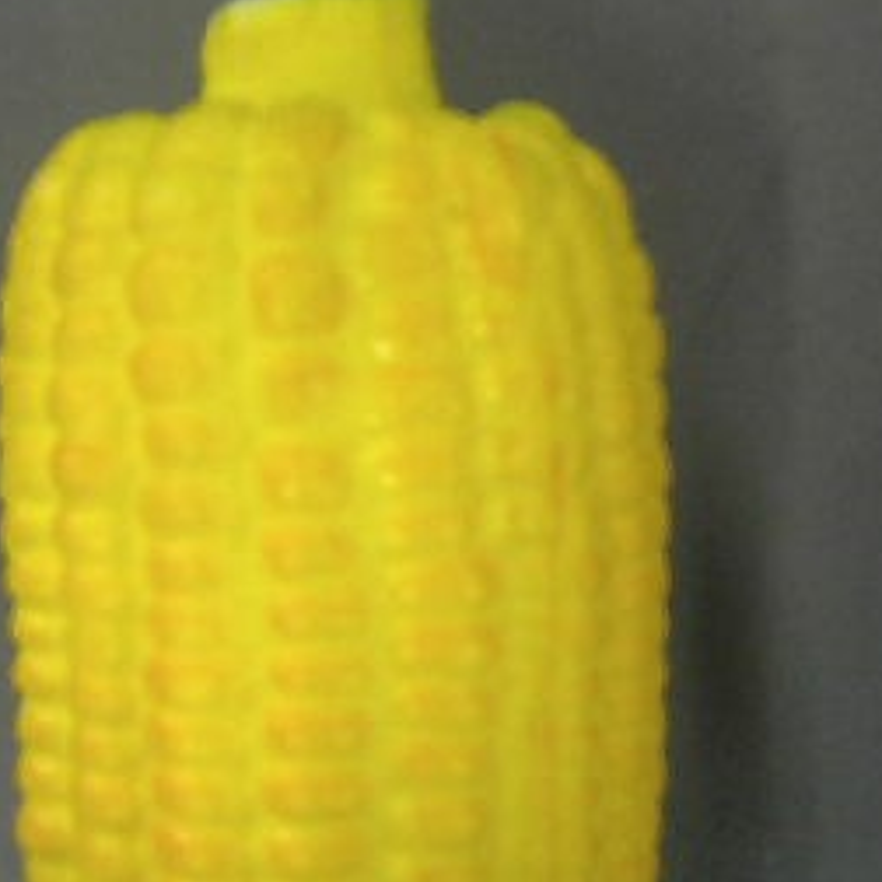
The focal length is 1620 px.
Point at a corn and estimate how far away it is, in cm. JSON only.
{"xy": [334, 407], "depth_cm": 10.6}
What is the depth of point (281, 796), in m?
0.108
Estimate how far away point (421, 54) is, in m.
0.119
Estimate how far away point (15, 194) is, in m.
0.149
